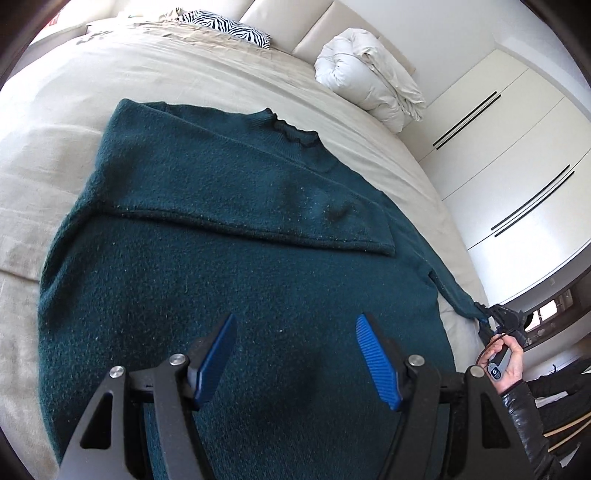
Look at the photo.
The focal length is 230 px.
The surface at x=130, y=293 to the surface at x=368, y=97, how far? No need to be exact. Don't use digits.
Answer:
One hundred thirty-three centimetres
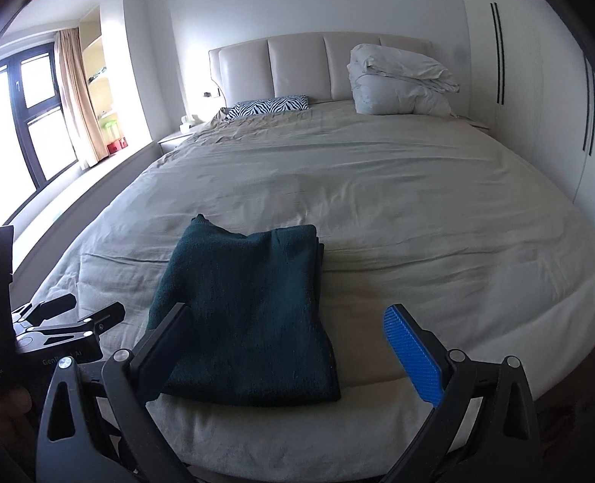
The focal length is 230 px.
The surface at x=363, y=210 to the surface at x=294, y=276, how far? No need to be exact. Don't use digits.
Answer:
Twenty-five centimetres
